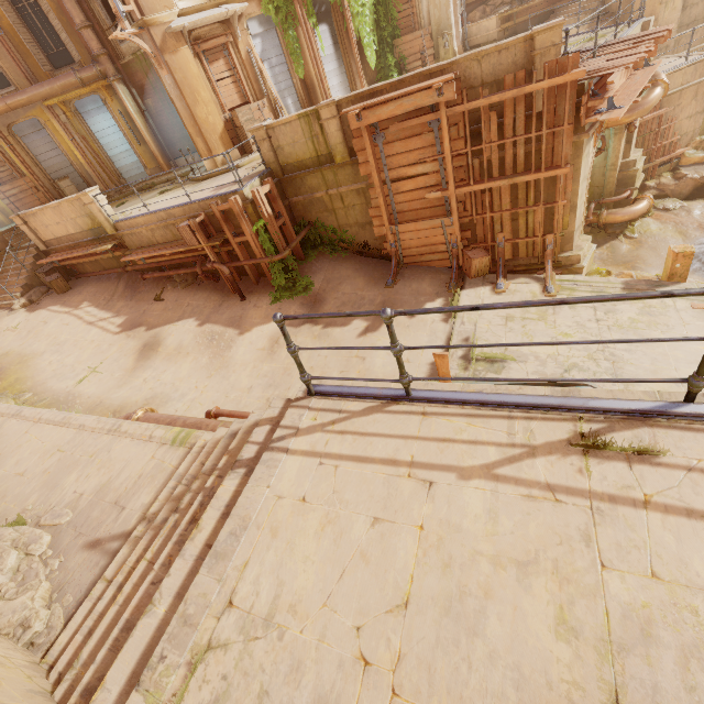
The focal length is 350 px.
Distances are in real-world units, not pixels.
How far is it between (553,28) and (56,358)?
16.1 metres

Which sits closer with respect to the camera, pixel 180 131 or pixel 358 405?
pixel 358 405

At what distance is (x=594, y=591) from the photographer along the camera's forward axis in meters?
1.91

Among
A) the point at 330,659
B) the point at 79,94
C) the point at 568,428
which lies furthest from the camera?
the point at 79,94

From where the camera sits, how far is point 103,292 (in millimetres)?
13914

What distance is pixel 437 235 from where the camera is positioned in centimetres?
1052

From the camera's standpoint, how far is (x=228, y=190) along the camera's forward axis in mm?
10586

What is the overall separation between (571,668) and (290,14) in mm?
19504

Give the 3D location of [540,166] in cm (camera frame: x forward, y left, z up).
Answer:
(877, -470, 462)

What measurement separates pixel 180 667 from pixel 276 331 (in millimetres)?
8704

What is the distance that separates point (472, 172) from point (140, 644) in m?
10.6

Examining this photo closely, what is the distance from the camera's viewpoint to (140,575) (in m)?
3.55

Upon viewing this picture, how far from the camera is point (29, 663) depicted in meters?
3.54

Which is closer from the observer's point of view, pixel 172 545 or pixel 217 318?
pixel 172 545

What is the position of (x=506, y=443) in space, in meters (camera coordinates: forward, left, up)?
(2.68, -1.18, -0.70)

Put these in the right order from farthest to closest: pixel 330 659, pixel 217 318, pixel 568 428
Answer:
1. pixel 217 318
2. pixel 568 428
3. pixel 330 659

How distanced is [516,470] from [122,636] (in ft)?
11.3

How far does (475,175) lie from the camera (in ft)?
30.7

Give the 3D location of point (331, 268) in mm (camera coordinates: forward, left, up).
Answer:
(11727, 678, 2767)

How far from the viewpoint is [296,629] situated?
7.18 feet

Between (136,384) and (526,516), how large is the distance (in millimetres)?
10683

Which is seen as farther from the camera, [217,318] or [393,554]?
[217,318]

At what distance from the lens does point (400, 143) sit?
937 cm
